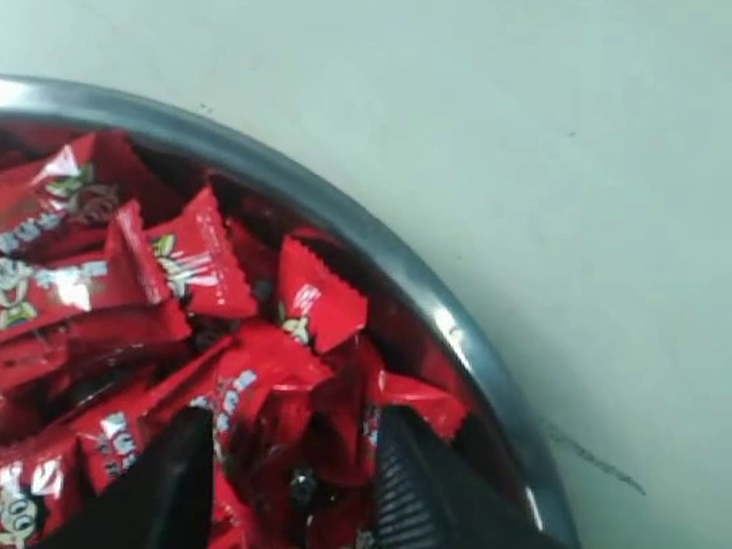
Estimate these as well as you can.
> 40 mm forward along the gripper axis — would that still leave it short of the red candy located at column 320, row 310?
No.
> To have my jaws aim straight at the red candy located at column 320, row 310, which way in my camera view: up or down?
Up.
